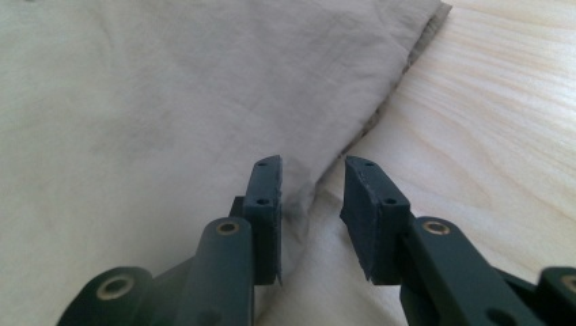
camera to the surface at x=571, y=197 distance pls 11.3 centimeters
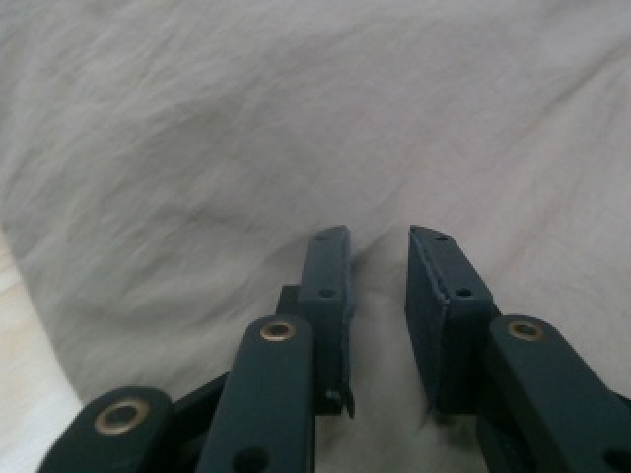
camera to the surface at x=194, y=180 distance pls 10.5 centimeters
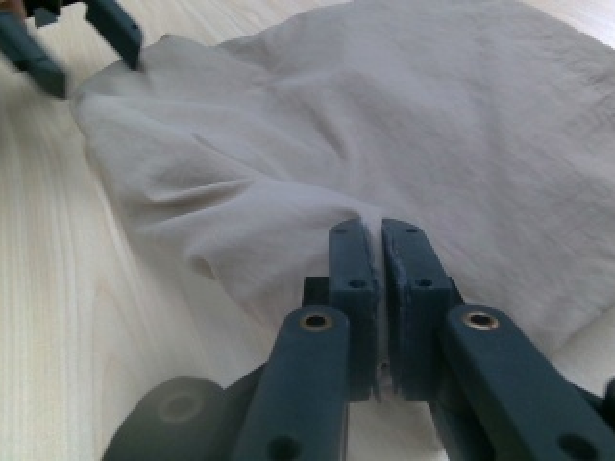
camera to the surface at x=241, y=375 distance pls 17.0 centimeters
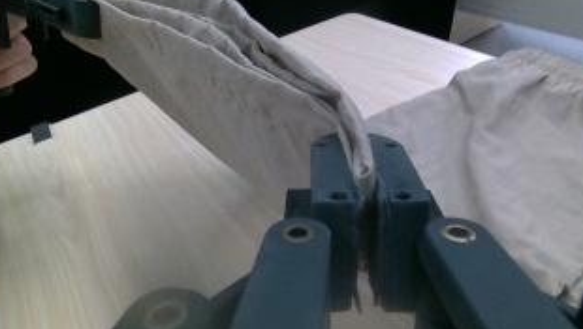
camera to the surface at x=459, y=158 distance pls 37.9 centimeters
